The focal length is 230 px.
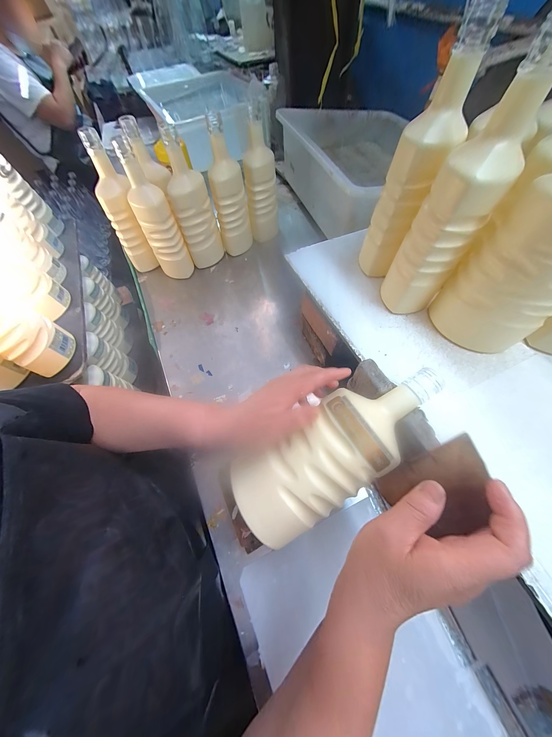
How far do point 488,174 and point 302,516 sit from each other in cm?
37.3

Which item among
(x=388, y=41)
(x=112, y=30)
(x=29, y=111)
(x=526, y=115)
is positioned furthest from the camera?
(x=112, y=30)

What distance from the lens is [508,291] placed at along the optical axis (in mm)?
255

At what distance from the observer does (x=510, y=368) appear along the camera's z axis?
31.0 cm

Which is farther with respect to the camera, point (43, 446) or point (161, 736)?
point (43, 446)

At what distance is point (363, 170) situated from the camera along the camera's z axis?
0.657m

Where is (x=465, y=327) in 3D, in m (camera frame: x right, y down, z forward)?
(0.250, -0.054, 0.309)

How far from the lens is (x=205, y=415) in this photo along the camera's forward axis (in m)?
0.271

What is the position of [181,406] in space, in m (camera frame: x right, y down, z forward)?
(-0.117, 0.046, 0.289)

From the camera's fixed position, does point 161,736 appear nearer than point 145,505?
Yes

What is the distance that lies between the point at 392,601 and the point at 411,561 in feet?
0.096

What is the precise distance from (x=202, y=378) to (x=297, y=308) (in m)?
0.256

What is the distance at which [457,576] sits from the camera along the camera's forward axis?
0.148 m

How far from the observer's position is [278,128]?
2.506 ft

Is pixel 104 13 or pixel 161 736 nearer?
pixel 161 736

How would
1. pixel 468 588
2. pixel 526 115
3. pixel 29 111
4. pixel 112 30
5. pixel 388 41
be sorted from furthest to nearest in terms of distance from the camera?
pixel 112 30
pixel 29 111
pixel 388 41
pixel 526 115
pixel 468 588

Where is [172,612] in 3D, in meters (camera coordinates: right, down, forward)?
(-0.088, 0.208, 0.200)

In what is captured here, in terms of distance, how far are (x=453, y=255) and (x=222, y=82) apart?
1.134 metres

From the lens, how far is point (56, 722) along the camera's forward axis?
0.129 m

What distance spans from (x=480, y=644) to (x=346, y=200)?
0.698 meters

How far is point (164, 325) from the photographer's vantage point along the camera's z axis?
52.4 cm

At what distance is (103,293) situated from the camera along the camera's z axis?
0.761 m

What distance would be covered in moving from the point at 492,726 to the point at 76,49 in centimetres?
178.9
